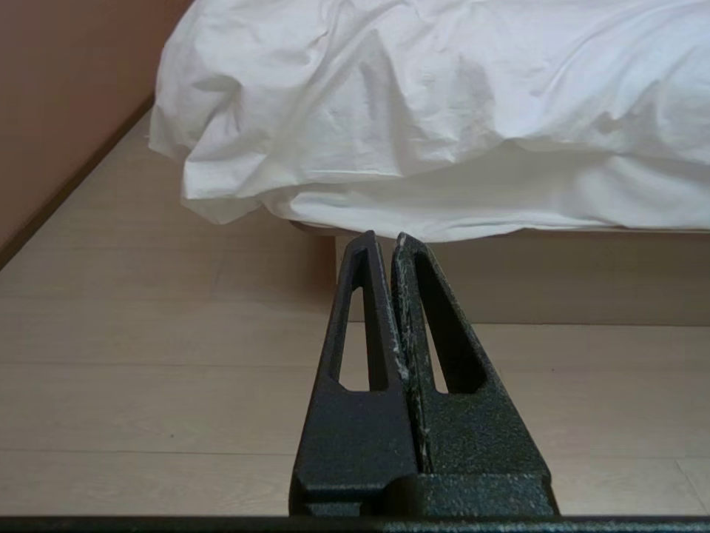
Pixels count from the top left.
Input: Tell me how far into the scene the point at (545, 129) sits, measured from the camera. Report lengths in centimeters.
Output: 66.1 centimeters
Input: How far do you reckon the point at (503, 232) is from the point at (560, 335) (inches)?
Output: 15.9 inches
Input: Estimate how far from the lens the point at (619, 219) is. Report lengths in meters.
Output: 0.818 meters
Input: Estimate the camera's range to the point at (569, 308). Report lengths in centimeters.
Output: 107.3 centimeters
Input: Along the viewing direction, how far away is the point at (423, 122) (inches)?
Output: 27.9 inches
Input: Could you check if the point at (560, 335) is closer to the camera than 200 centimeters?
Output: Yep
